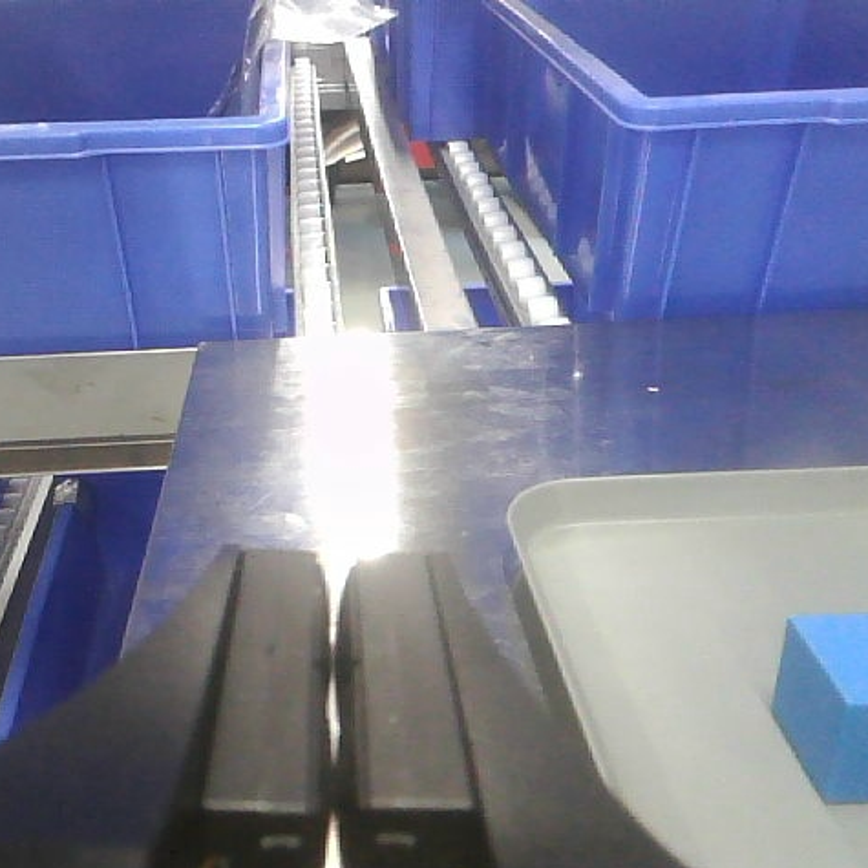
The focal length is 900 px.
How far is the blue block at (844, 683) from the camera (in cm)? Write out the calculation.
Physical span ~ 4.6 cm
Opposite edges: (844, 614), (844, 803)
Span in the image = 803 - 614 = 189 px
Distance from the camera = focal length * physical span / span in the image = 900 * 4.6 / 189 = 21.9 cm
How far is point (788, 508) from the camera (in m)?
0.379
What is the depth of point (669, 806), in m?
0.258
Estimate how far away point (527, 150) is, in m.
0.755
